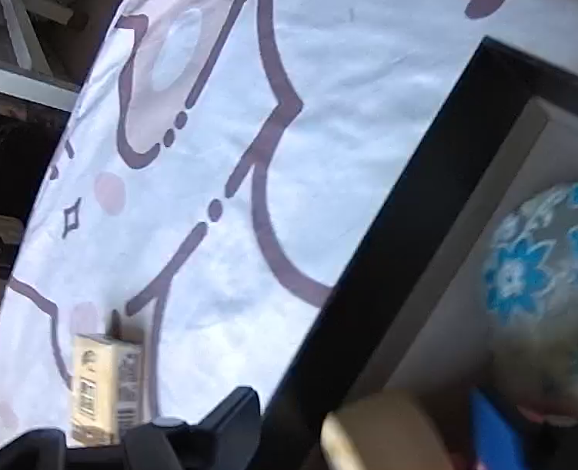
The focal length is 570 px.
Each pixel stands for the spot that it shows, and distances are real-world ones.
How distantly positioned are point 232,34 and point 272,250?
0.483 ft

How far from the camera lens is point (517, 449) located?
100 mm

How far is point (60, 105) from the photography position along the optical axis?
0.615 m

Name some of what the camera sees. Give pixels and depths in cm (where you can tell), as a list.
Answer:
- black box [397,216]: 18.0 cm
- wooden block [393,467]

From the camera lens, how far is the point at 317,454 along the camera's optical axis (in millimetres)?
228

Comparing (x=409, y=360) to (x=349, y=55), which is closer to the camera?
(x=409, y=360)

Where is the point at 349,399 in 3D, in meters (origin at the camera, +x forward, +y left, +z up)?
(0.219, -0.023, -0.065)

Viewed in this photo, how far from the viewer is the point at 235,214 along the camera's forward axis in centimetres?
31.3

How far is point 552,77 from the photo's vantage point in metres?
0.144

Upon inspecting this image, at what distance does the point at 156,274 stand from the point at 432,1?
22.8 centimetres

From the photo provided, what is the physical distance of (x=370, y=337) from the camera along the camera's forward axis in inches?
8.13

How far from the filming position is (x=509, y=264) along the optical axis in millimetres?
182

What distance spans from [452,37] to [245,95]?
5.05 inches

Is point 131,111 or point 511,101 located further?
point 131,111

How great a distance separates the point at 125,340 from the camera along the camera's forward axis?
0.371 m

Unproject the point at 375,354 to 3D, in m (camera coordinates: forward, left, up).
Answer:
(0.215, -0.033, -0.046)

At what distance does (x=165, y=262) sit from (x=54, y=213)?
16.7cm
